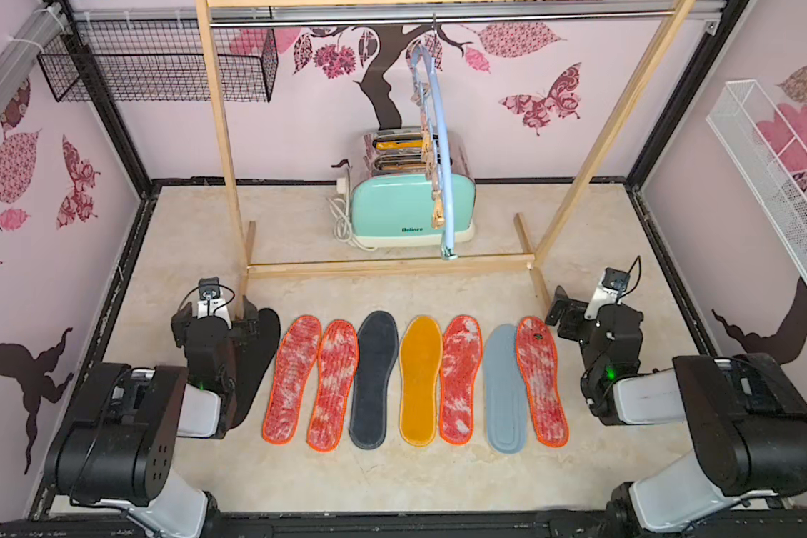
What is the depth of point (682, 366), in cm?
52.5
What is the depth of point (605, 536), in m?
0.733
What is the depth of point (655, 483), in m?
0.615
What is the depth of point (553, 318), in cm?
89.3
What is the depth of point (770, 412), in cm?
51.4
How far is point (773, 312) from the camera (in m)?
0.843
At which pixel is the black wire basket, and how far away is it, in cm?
(141, 71), 107.6 cm
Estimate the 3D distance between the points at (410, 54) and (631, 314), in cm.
63.2
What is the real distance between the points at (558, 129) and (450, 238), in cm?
67.0
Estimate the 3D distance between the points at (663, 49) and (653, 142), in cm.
55.0
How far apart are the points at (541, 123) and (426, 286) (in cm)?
46.6
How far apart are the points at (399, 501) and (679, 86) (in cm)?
96.6
